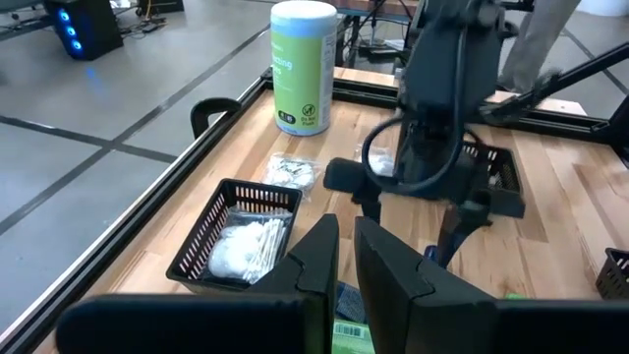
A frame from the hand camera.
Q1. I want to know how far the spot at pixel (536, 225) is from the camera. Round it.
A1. Seen from the camera, the spot at pixel (536, 225) lies at a depth of 46cm.

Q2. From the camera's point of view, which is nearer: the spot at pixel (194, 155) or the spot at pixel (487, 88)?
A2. In the comparison between the spot at pixel (194, 155) and the spot at pixel (487, 88), the closer to the camera is the spot at pixel (487, 88).

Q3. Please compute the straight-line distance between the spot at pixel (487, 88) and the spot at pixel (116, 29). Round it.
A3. The real-world distance between the spot at pixel (487, 88) and the spot at pixel (116, 29) is approximately 409cm.

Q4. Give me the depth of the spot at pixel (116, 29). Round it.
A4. The spot at pixel (116, 29) sits 330cm from the camera.

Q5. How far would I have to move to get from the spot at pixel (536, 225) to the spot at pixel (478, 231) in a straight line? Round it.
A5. The spot at pixel (478, 231) lies at a distance from the spot at pixel (536, 225) of about 9cm.

